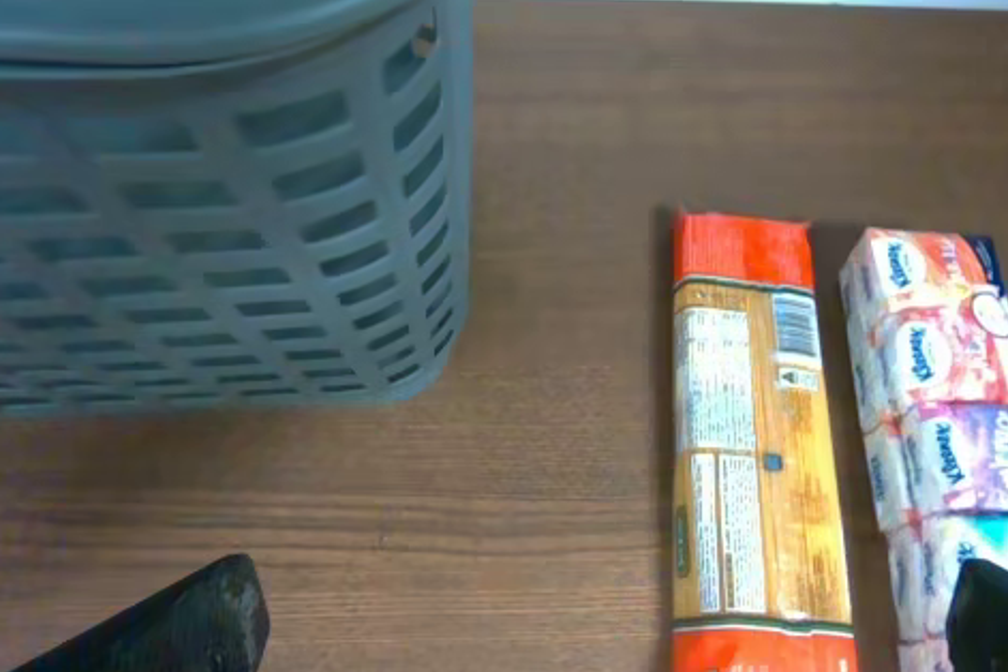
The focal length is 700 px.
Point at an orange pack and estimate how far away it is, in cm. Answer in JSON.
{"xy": [765, 647], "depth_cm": 30.2}
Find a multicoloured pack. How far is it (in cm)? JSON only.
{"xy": [964, 497], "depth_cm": 31.5}
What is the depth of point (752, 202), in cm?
46.1
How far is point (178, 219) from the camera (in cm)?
18.4
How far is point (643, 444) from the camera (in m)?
0.379
